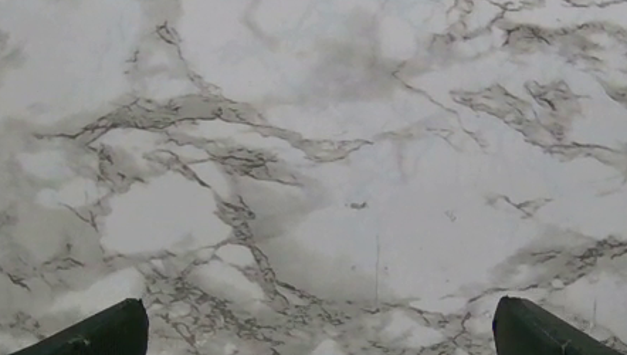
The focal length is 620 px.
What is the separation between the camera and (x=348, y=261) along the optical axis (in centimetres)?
29.0

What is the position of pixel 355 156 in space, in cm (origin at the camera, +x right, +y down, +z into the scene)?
(2.1, -1.0, 30.7)

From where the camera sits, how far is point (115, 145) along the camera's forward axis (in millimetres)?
301

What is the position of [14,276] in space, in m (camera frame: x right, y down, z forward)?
(-0.133, 0.044, 0.278)

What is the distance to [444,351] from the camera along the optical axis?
27.9 cm

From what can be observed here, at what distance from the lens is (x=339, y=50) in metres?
0.33

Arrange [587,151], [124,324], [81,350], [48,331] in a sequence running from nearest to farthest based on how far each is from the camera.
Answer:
1. [81,350]
2. [124,324]
3. [48,331]
4. [587,151]

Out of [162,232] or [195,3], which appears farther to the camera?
[195,3]

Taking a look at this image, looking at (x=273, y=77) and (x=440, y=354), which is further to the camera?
(x=273, y=77)

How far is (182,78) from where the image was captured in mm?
314

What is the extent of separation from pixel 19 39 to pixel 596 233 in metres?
0.30

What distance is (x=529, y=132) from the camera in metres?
0.32

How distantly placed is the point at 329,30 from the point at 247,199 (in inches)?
3.96

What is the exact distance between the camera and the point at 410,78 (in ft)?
1.06

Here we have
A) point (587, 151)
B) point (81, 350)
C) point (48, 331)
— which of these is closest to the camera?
point (81, 350)

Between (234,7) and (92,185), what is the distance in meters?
0.12

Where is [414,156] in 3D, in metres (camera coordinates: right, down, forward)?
(0.051, -0.010, 0.309)

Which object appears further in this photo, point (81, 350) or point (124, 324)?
point (124, 324)

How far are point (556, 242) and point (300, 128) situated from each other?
0.460 feet

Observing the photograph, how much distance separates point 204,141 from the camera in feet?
1.00

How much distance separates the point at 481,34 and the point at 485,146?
0.211 feet

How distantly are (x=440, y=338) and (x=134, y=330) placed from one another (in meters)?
0.18

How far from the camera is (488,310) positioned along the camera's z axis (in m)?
0.29
